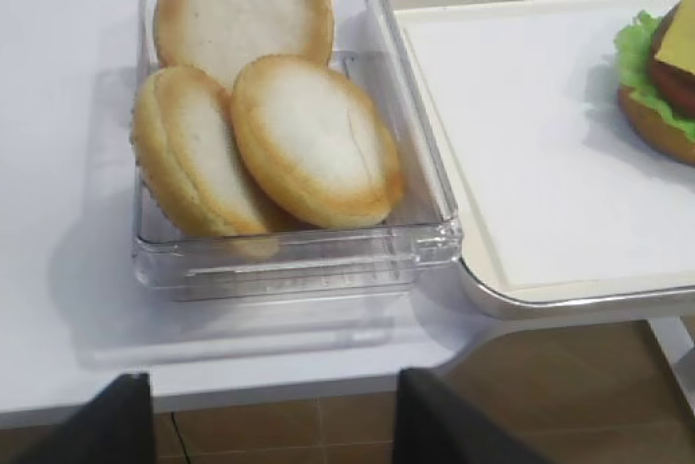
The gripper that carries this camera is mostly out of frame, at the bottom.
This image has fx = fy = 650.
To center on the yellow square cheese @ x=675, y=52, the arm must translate right.
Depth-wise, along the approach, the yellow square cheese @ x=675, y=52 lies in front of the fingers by 24.9 centimetres.
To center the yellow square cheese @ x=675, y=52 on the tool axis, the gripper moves 20.7 centimetres right and 6.0 centimetres up.
